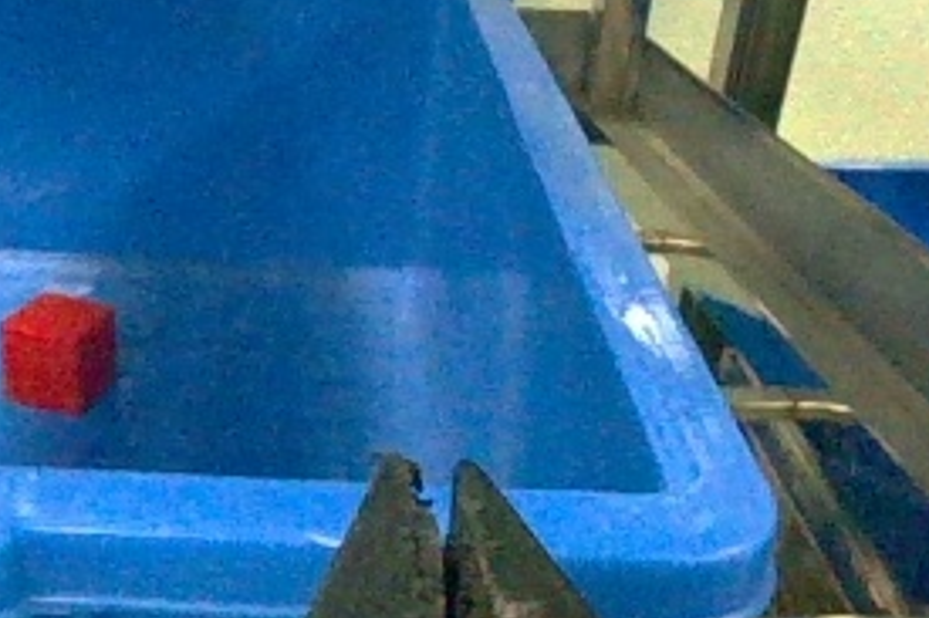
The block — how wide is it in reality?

48 mm

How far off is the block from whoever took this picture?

544 mm

